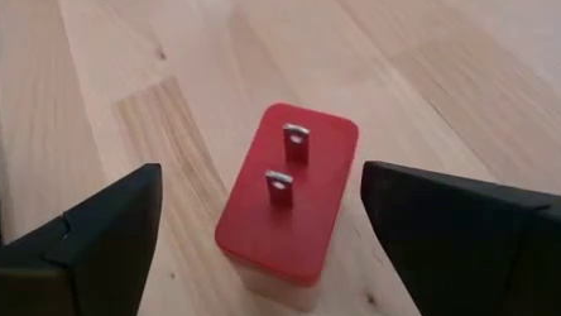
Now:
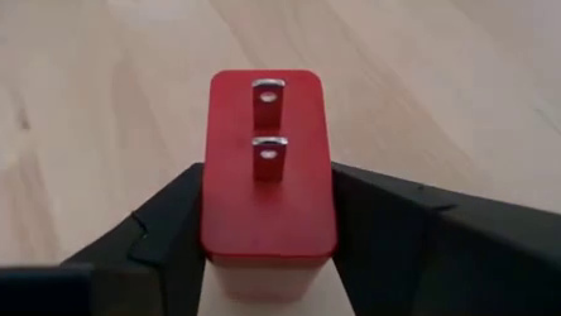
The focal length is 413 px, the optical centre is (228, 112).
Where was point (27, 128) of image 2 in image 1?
[165, 58]
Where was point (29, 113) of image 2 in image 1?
[165, 49]
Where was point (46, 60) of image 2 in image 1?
[173, 12]
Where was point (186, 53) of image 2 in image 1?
[288, 4]
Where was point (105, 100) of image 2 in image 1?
[225, 39]
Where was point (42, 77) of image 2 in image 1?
[172, 24]
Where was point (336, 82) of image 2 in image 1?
[417, 22]
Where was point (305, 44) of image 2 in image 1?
out of view
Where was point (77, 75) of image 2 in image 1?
[200, 21]
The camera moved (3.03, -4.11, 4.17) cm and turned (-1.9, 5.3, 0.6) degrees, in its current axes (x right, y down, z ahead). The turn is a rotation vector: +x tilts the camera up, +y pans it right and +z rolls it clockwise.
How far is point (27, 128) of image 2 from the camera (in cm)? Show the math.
In image 1: (165, 58)
Lens distortion: small
Without the rotation = (165, 58) rotated by (1.9, -5.3, -0.6) degrees = (124, 44)
Parallax in x = 124 - 27 = 97 px
Pixels from centre = 124 - 228 = -104 px
Depth = (focal length * move right - pixels from centre * move ahead) / parallax = (413 * 3.03 - (-104) * 4.17) / 97 = (1251.39 - (-433.68)) / 97 = 1685.07 / 97 = 17.4 cm
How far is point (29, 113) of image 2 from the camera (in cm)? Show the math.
In image 1: (165, 49)
Lens distortion: small
Without the rotation = (165, 49) rotated by (1.9, -5.3, -0.6) degrees = (124, 34)
Parallax in x = 124 - 29 = 95 px
Pixels from centre = 124 - 228 = -104 px
Depth = (focal length * move right - pixels from centre * move ahead) / parallax = (413 * 3.03 - (-104) * 4.17) / 95 = (1251.39 - (-433.68)) / 95 = 1685.07 / 95 = 17.7 cm
